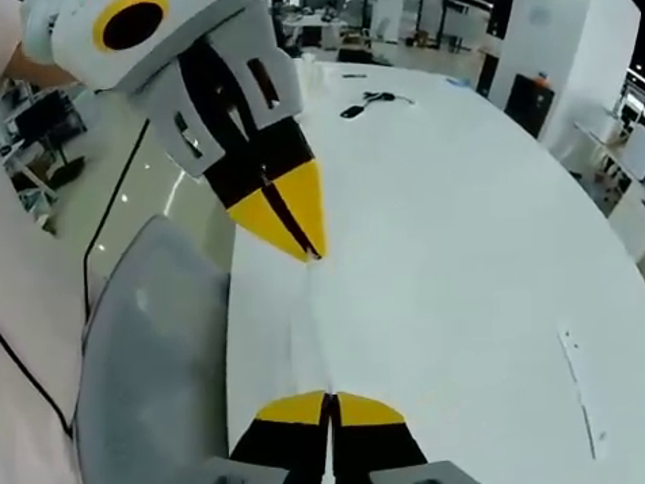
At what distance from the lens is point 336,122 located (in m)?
0.839

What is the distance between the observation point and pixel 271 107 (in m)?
0.114

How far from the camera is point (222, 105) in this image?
0.117 m

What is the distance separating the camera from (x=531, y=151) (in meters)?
0.873

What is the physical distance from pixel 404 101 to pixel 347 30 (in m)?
5.045

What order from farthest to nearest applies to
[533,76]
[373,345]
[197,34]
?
[533,76], [373,345], [197,34]

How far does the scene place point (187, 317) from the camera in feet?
1.191

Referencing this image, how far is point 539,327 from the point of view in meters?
0.393

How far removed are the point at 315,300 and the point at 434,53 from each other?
20.651ft

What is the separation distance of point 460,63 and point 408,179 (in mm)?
5517

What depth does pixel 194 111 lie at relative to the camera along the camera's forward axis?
11.2 centimetres

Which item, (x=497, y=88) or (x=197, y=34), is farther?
(x=497, y=88)

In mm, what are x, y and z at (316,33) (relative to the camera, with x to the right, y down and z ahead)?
(-136, -3942, 4345)

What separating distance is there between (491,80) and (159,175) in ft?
12.221

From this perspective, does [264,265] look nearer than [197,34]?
No

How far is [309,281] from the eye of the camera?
0.452m

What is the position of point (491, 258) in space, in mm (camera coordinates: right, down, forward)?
(333, 29, 496)
